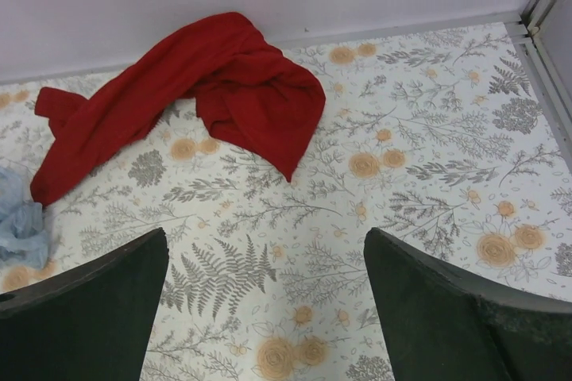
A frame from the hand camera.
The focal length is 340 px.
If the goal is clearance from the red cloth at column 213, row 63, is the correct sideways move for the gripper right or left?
Right
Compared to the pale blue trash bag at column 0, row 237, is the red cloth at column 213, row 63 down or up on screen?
Up
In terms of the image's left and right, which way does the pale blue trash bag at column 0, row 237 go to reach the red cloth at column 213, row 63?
Right
